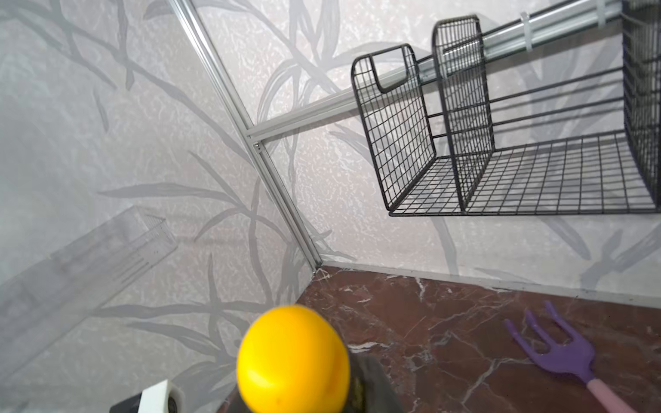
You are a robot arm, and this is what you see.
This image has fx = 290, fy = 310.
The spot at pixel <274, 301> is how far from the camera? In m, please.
about 0.777m

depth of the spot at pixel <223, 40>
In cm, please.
about 60.8cm

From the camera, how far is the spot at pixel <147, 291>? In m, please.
about 0.551m

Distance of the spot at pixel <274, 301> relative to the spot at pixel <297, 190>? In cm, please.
about 28.7cm

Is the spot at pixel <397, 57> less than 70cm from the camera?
yes

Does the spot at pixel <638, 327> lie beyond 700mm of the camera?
no

